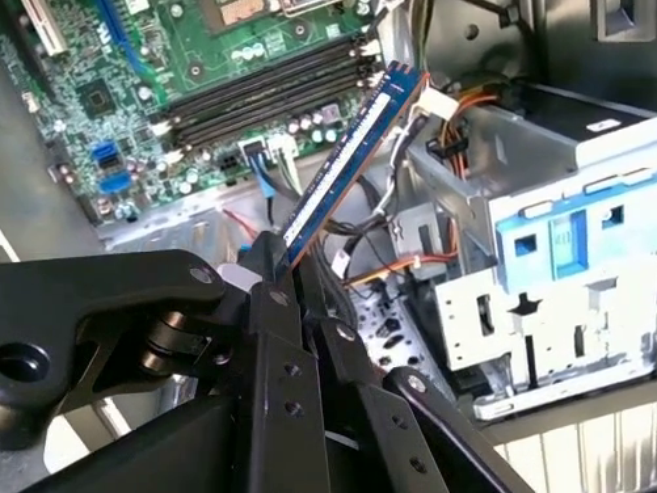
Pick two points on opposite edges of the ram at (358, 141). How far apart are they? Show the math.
True size: about 5.6 cm
Edge pixels: (286, 243), (413, 66)
Size in the image = sqrt((413 - 286)^2 + (243 - 66)^2) = 218 px
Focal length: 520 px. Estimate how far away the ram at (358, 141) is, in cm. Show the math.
Depth = focal length * true size / size in the image = 520 * 5.6 / 218 = 13.4 cm
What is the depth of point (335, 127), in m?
0.375
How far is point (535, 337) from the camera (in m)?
0.296
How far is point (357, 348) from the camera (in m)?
0.119
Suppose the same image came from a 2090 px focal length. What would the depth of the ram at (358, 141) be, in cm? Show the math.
Depth = focal length * true size / size in the image = 2090 * 5.6 / 218 = 53.7 cm
